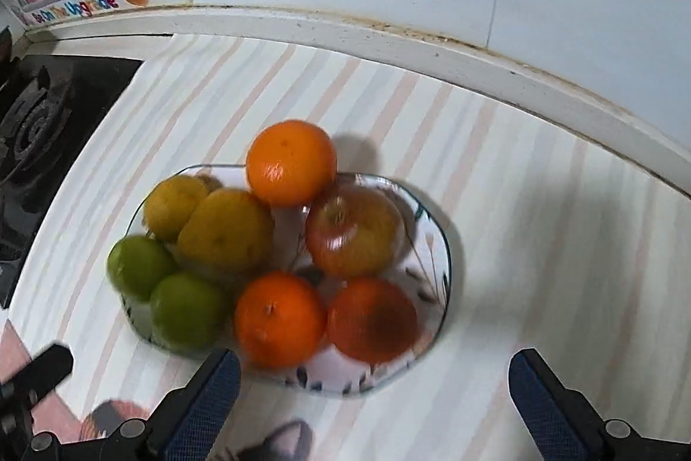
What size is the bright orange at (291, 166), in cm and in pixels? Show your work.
Actual size ≈ 5.8 cm
Opposite edges: (291, 119), (291, 206)
Size in pixels = 206 − 119 = 87 px
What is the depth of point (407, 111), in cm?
31.6
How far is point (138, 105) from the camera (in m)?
0.362
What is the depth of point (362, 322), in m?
0.205
